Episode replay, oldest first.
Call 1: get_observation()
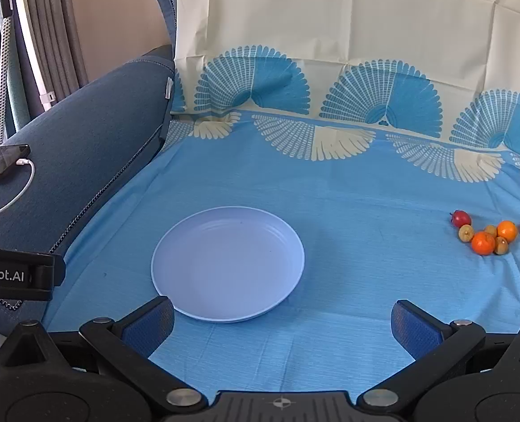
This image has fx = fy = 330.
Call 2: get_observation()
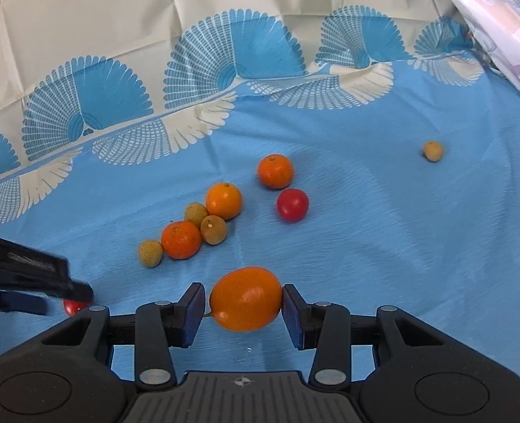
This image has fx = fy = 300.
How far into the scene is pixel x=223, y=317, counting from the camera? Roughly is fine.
Roughly 129 mm
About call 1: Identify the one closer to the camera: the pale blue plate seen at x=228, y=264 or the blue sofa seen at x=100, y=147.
The pale blue plate
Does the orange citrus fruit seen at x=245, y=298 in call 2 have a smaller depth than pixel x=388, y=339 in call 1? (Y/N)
Y
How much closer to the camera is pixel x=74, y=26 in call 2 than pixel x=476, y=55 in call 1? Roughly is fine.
181 mm
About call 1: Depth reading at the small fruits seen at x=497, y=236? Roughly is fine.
Roughly 431 mm
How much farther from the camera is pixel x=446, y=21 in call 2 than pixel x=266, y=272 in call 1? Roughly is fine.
108 mm
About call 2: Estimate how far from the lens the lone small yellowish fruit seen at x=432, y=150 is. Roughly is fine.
Roughly 311 mm
